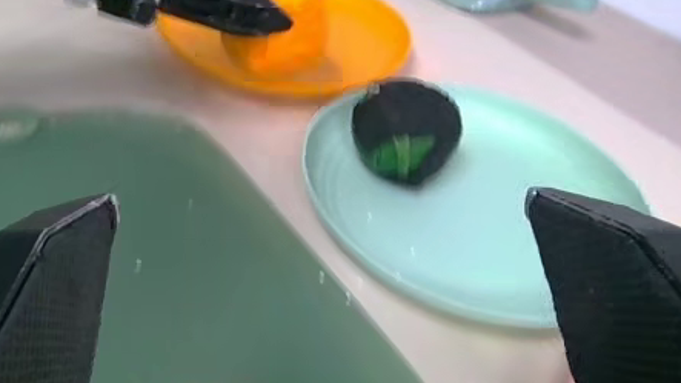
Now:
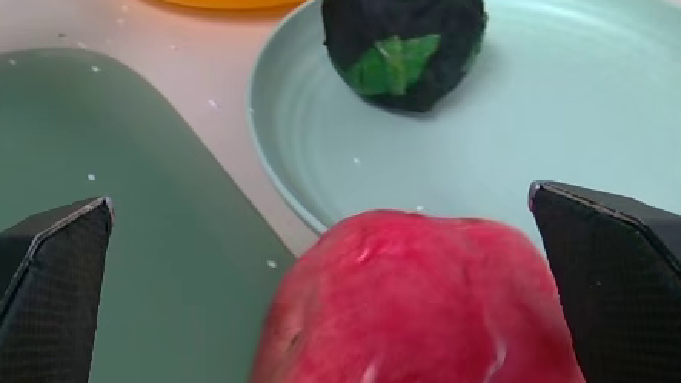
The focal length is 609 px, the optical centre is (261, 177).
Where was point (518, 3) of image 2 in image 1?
[479, 120]
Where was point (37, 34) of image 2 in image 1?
[125, 95]
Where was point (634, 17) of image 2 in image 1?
[553, 138]
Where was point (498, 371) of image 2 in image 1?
moved
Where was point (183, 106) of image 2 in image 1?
[246, 165]
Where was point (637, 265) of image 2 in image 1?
on the gripper
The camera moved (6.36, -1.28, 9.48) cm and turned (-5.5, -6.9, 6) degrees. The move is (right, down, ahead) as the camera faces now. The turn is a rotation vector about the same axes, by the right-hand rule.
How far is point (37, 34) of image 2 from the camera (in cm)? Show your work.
Same point in image 1: (125, 95)
Lens distortion: small
Corrected for the turn = (125, 95) rotated by (5.5, 6.9, -6) degrees = (188, 48)
Parallax in x = 188 - 37 = 151 px
Pixels from centre = 188 - 261 = -73 px
Depth = (focal length * move right - pixels from centre * move ahead) / parallax = (609 * 6.36 - (-73) * 9.48) / 151 = (3873.24 - (-692.04)) / 151 = 4565.28 / 151 = 30.2 cm
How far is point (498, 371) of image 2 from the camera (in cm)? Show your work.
Same point in image 1: it moved, so can't triangulate
Depth ~ 9.3 cm
